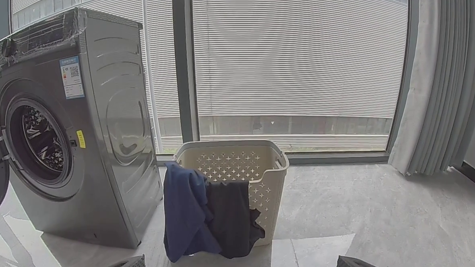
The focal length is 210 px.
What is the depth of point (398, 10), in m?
0.991
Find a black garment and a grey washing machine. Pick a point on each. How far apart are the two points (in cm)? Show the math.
Black garment: pixel (233, 225), depth ~ 63.0 cm
Grey washing machine: pixel (62, 85), depth ~ 45.3 cm
Offset in the image plane ~ 62.1 cm
Depth offset = 63.0 - 45.3 = 17.7 cm
Straight-line distance = sqrt(offset in the image plane**2 + depth offset**2) = sqrt(62.1**2 + 17.7**2) = 64.6 cm
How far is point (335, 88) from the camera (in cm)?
124.5
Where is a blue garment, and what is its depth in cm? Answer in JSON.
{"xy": [188, 236], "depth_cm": 61.4}
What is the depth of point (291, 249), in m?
0.751
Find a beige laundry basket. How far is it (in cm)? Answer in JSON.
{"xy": [260, 163], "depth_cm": 86.6}
